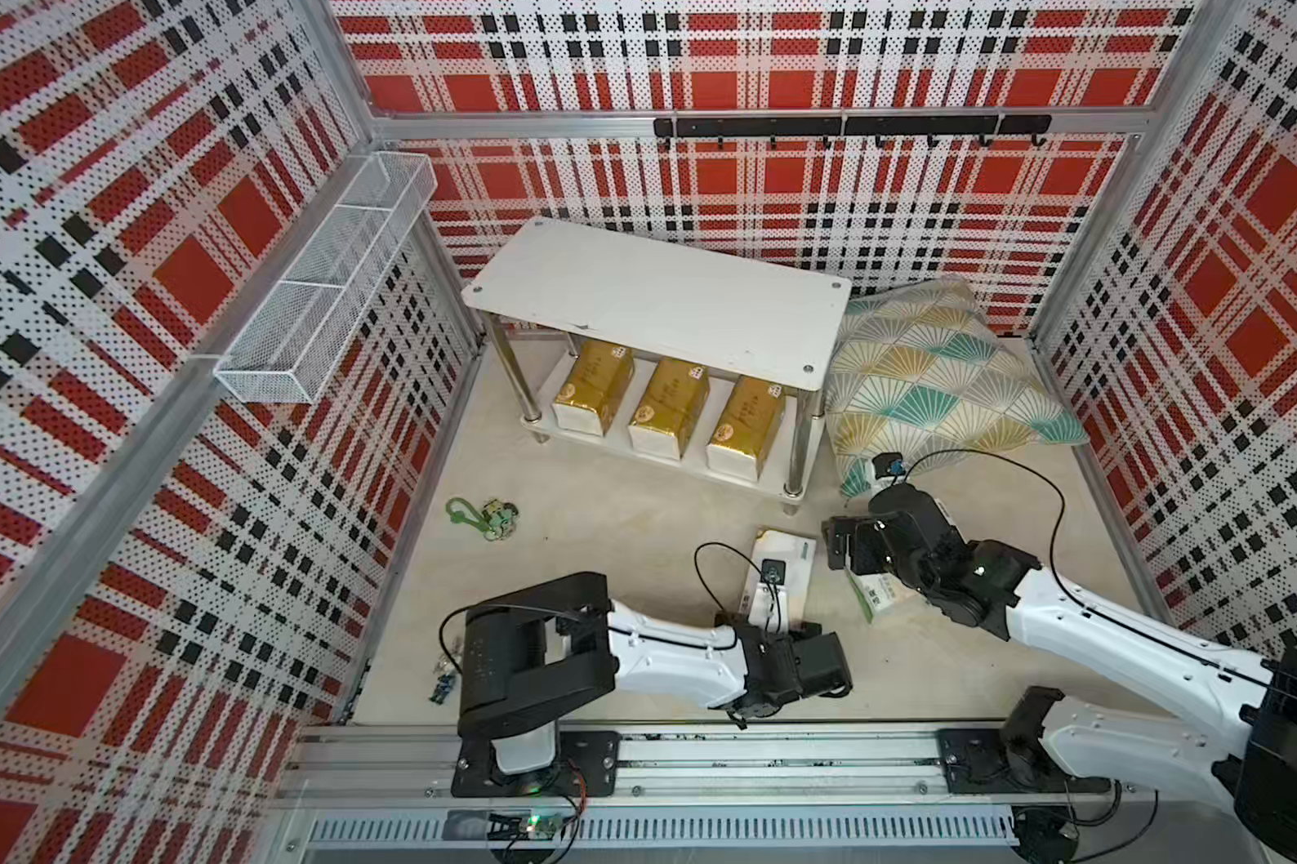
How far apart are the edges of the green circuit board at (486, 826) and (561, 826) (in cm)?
11.6
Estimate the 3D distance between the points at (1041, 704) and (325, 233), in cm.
103.7
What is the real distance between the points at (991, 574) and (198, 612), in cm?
81.9
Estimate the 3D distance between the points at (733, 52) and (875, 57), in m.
0.203
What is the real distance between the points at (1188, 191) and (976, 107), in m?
0.330
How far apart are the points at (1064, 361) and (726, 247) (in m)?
0.719
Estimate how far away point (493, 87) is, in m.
0.889
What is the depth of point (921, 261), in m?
1.171
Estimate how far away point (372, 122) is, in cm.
89.6
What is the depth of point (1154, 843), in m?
0.693
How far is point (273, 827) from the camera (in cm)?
72.4
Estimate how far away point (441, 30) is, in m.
0.833
